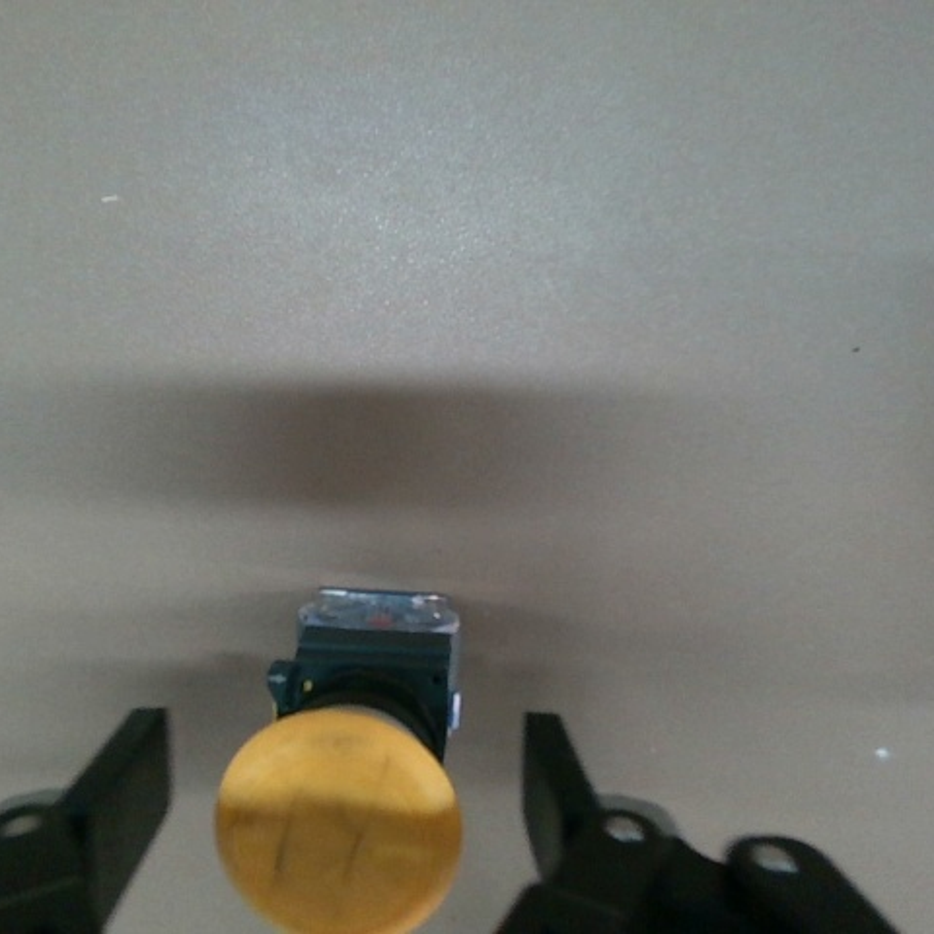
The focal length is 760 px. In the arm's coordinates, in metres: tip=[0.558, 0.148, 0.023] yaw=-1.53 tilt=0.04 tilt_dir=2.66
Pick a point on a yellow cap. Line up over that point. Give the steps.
Yellow cap: pixel (339, 816)
Going straight down, the gripper lands at: (352, 744)
Error right in the image ≈ 0.002 m
Error up in the image ≈ 0.016 m (measured in the arm's xy plane; from this camera angle, the point appears below the landing spot)
Image right, in the arm's axes = (cos(yaw), sin(yaw)) = (cos(-1.53), sin(-1.53)) = (0.041, -0.999)
Image up, in the arm's axes = (-sin(yaw), cos(yaw)) = (0.999, 0.041)
Move = error right · image right + error up · image up = 0.002 · (0.041, -0.999) + 0.016 · (0.999, 0.041) = (0.016, -0.001) m
New position = tip + move = (0.558, 0.148) + (0.016, -0.001) = (0.574, 0.147) m
Distance to move = √(0.016² + (-0.001)²) = 0.016 m
Lined up before moving (within 0.02 m)? 0.016 < 0.02, so yes
